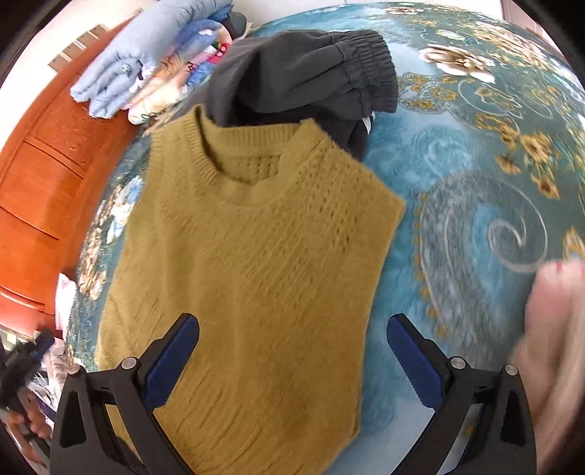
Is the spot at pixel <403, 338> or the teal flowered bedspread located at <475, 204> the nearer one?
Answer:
the spot at pixel <403, 338>
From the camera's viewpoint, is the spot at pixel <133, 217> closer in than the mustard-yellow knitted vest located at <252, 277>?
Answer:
no
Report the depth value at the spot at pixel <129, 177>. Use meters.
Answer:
0.531m
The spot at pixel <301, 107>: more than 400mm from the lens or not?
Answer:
no
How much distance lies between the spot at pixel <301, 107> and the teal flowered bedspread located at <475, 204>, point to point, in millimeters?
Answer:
192mm
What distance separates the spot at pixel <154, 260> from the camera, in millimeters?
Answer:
281mm
